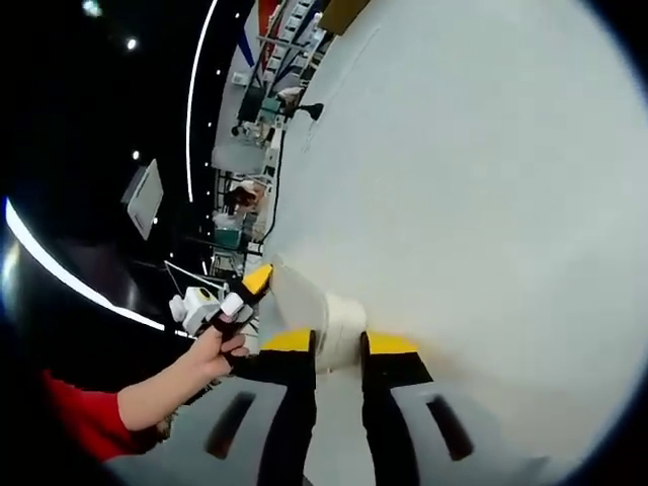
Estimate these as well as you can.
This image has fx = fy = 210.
Prompt: Is the case at (329, 319) or is the spot at (267, 110) the farther one from the camera?
Response: the spot at (267, 110)

Prompt: Depth to the spot at (288, 252), please.
Response: 1.2 feet

Prompt: Work out how far the spot at (287, 64) is from the camera's viewpoint.
Response: 12.9 feet

Prompt: what is distance of the spot at (293, 154) to the camera
Response: 1.9 feet

